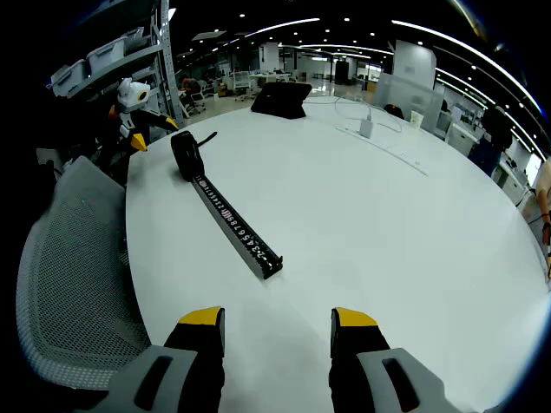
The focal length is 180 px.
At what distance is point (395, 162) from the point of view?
35.7 cm

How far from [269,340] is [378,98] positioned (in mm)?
1349

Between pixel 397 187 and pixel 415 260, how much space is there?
0.158 meters

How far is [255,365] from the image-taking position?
118mm

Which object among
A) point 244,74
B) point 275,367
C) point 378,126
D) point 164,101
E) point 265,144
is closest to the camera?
point 275,367

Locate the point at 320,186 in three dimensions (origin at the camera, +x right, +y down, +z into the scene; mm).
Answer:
(72, -32, 289)

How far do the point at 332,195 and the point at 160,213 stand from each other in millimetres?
278

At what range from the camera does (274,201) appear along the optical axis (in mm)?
267

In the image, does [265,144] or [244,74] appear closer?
[265,144]

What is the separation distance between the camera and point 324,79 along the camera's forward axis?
4587 millimetres

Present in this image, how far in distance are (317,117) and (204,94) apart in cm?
490.3

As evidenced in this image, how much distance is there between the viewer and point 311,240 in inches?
8.52

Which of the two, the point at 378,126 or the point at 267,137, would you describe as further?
the point at 378,126

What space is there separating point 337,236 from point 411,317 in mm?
141

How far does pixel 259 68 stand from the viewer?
4454mm

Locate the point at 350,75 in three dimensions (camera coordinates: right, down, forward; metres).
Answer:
(2.278, -4.139, 4.300)

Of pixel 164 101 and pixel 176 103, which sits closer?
pixel 176 103

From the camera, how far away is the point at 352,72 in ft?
13.900

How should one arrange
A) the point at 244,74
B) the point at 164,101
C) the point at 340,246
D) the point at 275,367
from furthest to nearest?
the point at 244,74
the point at 164,101
the point at 340,246
the point at 275,367

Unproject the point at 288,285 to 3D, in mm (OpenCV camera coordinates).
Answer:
(13, 82, 177)

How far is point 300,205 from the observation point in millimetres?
261

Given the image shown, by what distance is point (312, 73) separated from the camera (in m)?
4.558

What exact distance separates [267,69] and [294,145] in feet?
18.144
